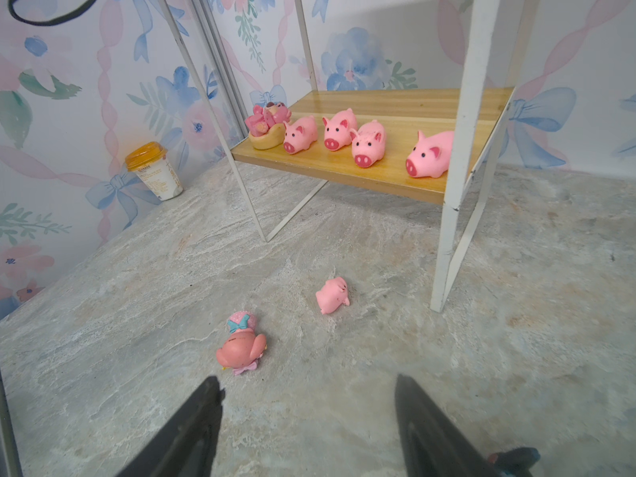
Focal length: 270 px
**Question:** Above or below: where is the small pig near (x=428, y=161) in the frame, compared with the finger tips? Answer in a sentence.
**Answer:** The small pig near (x=428, y=161) appears above the finger tips in the frame.

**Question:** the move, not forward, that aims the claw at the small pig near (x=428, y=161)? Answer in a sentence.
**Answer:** Translate 91 millimeters to the right and 44 millimeters up.

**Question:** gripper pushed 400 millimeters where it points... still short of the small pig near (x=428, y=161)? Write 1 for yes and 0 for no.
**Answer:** 0

